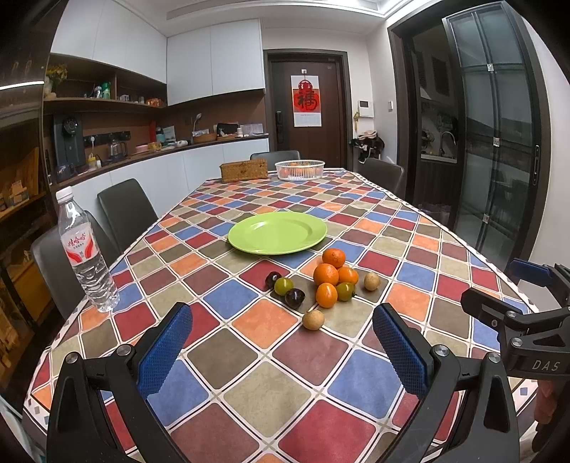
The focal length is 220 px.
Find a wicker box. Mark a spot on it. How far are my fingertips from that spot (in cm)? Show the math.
Where the fingertips would meet: at (282, 299), depth: about 13.1 cm
Wicker box: at (252, 169), depth: about 112.2 cm
Ahead = object depth - fingertip depth = 112.2 - 13.1 = 99.1 cm
Right of the fingertips: about -16.2 cm
Down from the fingertips: about -42.3 cm
Straight-line distance = sqrt(ahead^2 + right^2 + down^2) = sqrt(99.1^2 + (-16.2)^2 + (-42.3)^2) = 109.0 cm
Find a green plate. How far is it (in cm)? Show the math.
Position in the image: (271, 233)
Opposite edges: (228, 235), (326, 230)
Span in the image = sqrt((326 - 228)^2 + (235 - 230)^2) = 98 px
Real span: about 21.8 cm
Distance from the camera = focal length * real span / span in the image = 220 * 21.8 / 98 = 48.9 cm
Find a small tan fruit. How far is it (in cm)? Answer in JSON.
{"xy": [313, 319], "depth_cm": 25.0}
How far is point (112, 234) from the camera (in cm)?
85.1
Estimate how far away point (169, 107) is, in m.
1.746
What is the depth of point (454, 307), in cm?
25.1
